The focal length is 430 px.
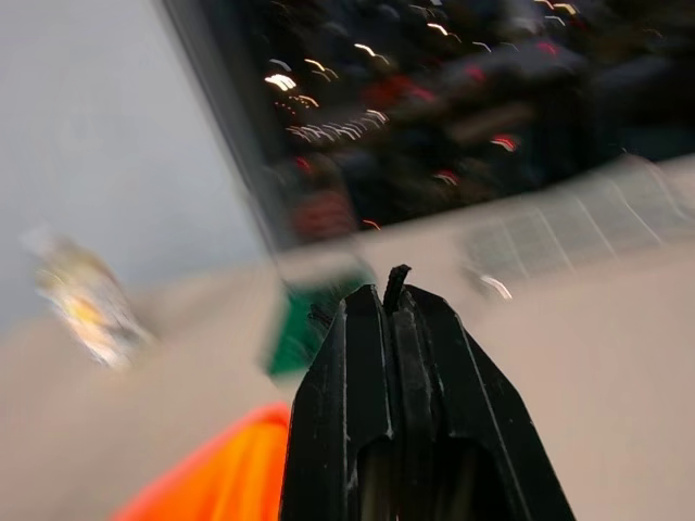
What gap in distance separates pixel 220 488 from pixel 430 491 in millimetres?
267

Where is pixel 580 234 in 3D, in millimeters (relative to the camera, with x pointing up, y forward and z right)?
(25, 429, 242)

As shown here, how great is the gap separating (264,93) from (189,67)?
0.533ft

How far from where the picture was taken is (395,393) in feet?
0.215

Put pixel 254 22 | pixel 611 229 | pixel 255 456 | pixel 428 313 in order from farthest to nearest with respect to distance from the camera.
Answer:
1. pixel 254 22
2. pixel 611 229
3. pixel 255 456
4. pixel 428 313

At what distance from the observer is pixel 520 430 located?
6.1cm

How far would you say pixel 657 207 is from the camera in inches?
16.72

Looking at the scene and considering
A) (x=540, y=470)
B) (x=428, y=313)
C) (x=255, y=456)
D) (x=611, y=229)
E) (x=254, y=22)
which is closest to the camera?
(x=540, y=470)

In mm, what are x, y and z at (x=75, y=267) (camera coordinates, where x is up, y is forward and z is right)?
(-9, 472, -296)

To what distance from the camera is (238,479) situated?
28.6 cm

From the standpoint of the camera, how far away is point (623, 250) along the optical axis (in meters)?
0.401

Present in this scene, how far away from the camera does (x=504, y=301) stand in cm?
41.0

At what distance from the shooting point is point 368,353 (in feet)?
0.229

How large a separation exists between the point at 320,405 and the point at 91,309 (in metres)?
0.506

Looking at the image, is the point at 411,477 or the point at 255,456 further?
the point at 255,456

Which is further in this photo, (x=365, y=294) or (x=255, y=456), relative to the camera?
(x=255, y=456)

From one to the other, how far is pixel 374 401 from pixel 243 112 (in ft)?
2.805

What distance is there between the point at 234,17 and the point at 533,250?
0.719 metres

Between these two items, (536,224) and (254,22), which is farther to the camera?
(254,22)

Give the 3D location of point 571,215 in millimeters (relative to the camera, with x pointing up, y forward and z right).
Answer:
(47, 451, 246)

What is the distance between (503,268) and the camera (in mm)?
435

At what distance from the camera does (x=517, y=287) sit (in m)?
0.422

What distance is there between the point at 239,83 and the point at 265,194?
22.5 centimetres
